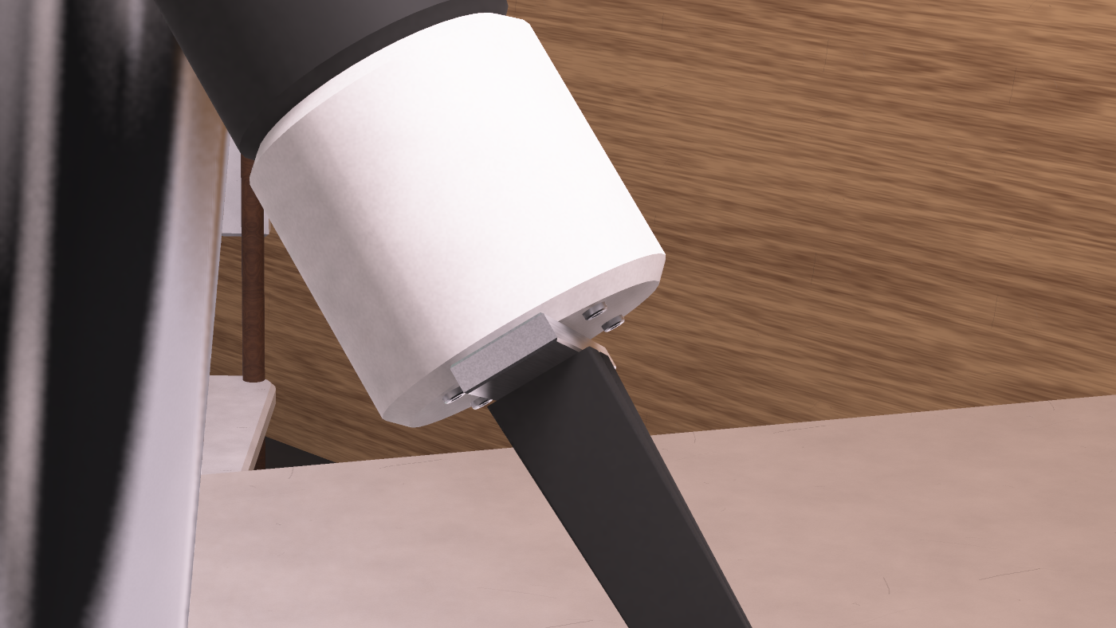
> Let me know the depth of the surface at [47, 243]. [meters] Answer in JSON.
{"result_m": 0.59}
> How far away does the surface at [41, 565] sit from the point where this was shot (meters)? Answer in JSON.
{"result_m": 0.63}
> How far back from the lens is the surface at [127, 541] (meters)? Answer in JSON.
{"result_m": 0.63}
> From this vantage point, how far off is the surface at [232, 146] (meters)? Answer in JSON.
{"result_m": 2.83}
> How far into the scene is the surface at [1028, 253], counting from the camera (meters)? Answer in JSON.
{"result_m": 2.95}
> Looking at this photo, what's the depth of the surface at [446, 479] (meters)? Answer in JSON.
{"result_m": 1.50}
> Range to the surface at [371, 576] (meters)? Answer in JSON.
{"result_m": 1.33}
